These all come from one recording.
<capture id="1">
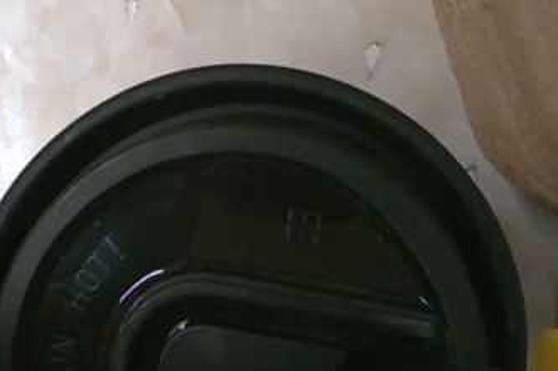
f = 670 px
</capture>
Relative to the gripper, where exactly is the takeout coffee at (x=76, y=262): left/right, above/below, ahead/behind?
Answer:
22 millimetres to the left, 12 millimetres up and 8 millimetres forward in the hand's frame.
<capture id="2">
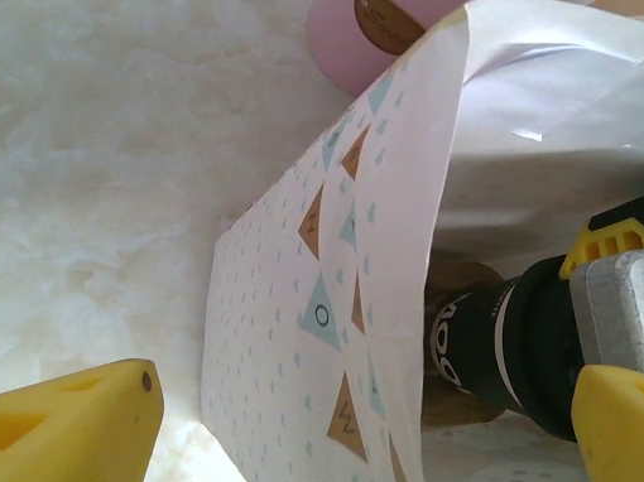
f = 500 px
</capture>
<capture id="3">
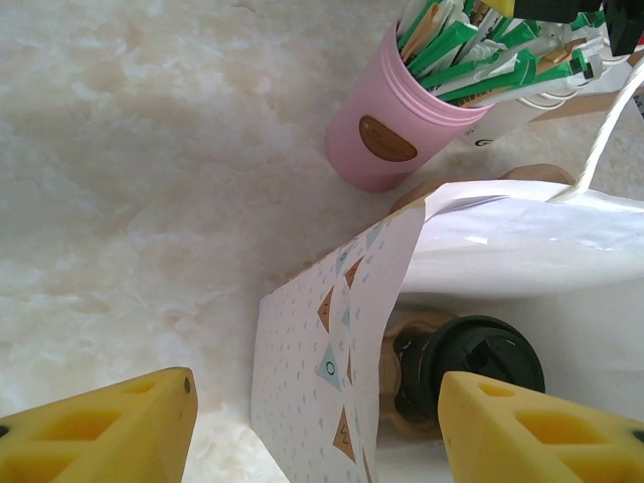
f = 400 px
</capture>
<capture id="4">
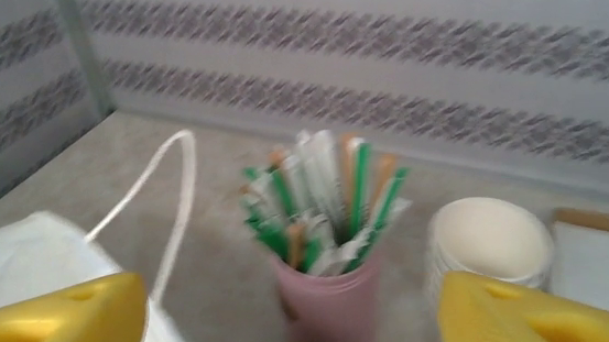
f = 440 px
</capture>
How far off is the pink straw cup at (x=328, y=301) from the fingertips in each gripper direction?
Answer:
Move the gripper 35 millimetres to the right, 236 millimetres down and 214 millimetres forward.
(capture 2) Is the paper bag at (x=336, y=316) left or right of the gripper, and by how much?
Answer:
8 millimetres to the left, approximately.
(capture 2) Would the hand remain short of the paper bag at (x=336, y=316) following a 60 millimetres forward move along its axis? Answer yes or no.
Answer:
no
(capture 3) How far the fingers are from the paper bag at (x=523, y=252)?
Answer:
I'd put it at 160 millimetres.
